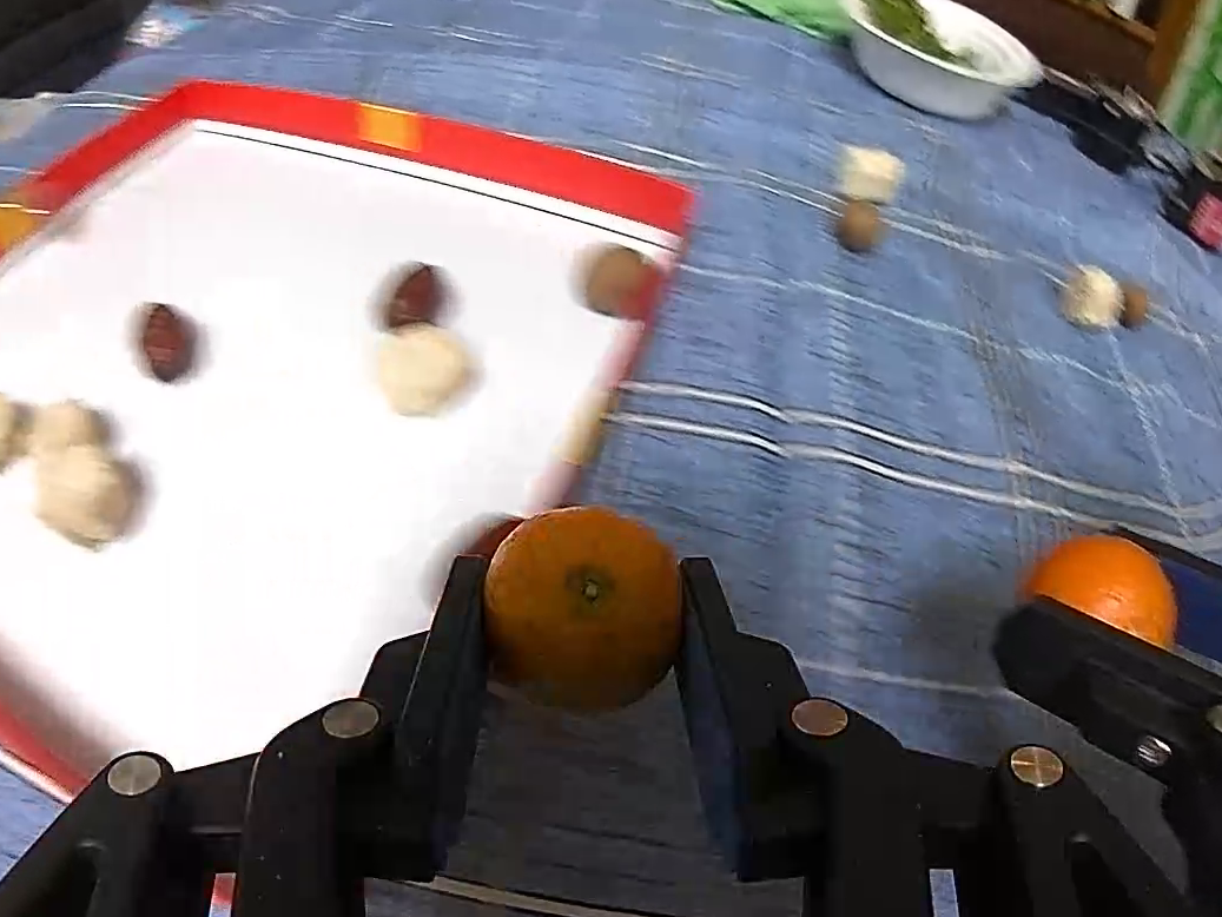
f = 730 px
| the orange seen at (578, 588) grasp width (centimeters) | 2.8 |
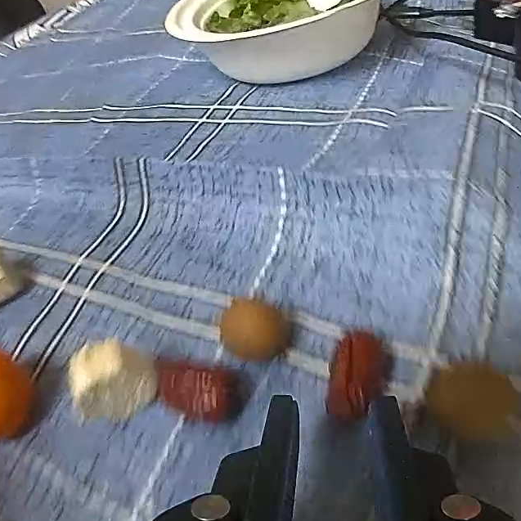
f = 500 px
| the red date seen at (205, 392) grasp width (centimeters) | 1.7 |
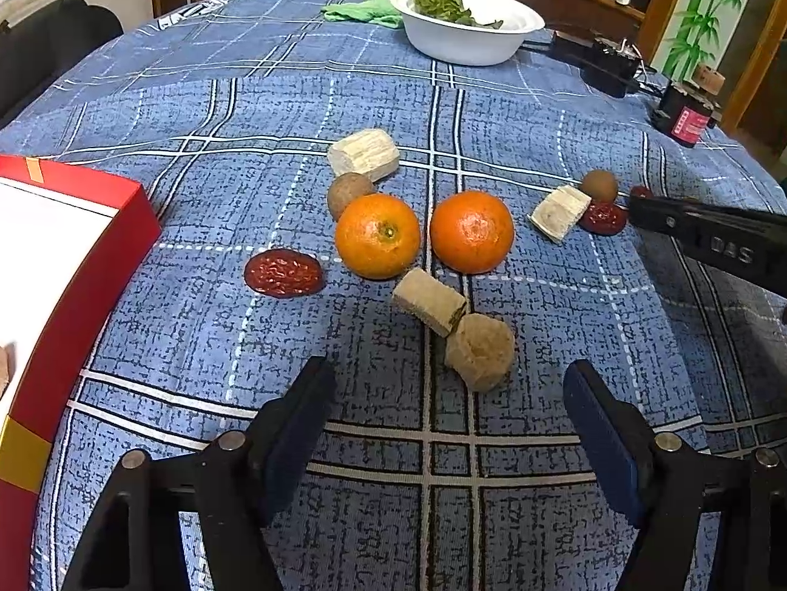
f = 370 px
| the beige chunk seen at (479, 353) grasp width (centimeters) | 2.4 |
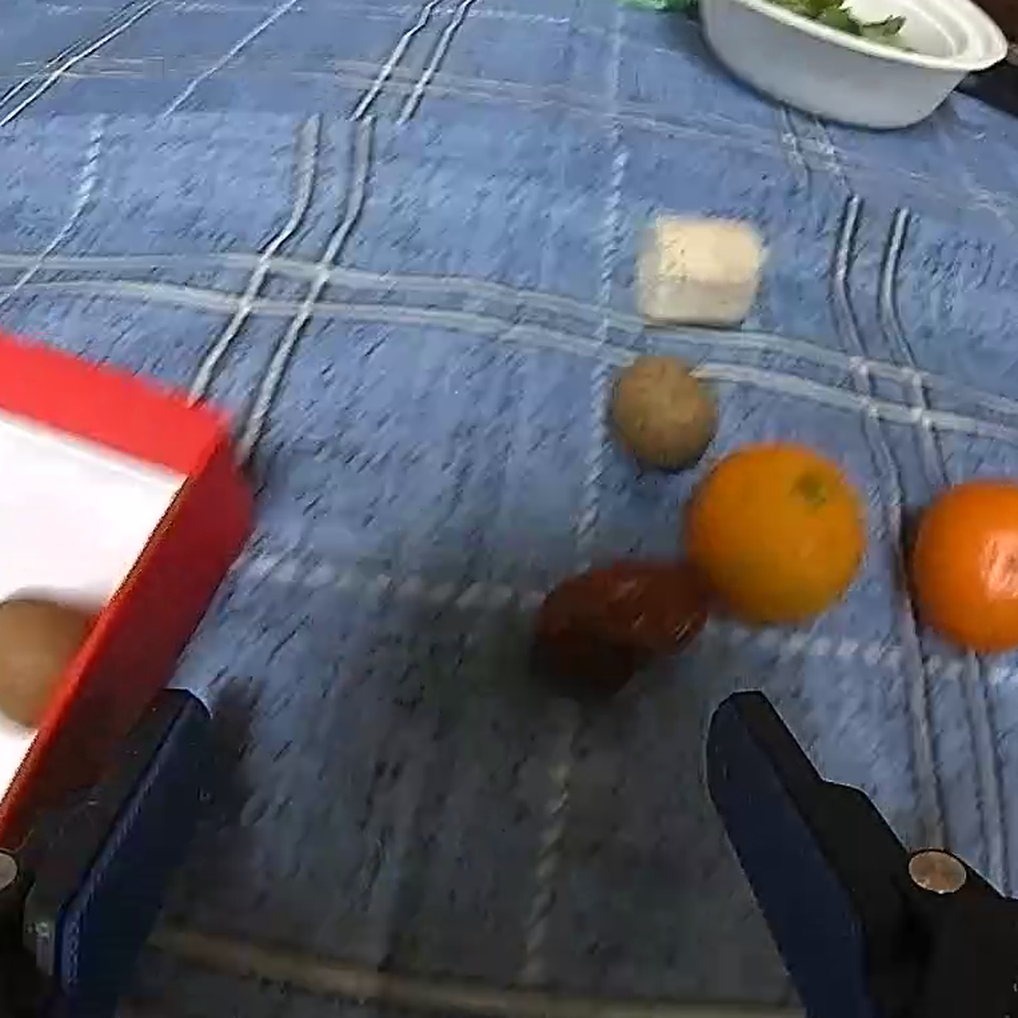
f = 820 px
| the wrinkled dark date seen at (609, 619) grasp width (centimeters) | 1.8 |
